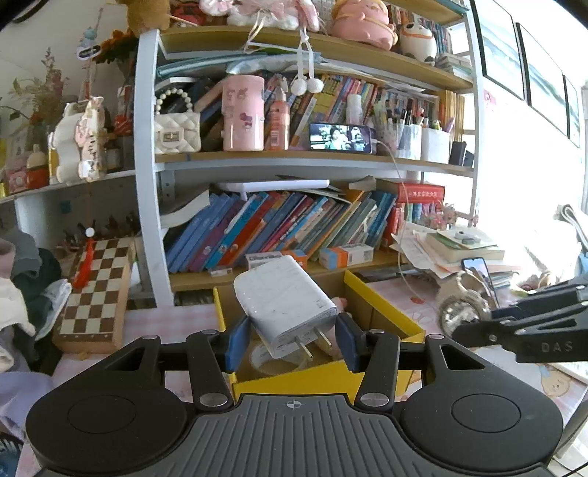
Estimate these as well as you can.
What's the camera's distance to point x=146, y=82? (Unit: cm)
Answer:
40
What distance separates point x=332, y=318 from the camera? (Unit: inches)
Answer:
5
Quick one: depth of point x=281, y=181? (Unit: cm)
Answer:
54
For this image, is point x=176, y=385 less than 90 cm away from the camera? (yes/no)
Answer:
yes
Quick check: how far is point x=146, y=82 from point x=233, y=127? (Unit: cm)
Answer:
21
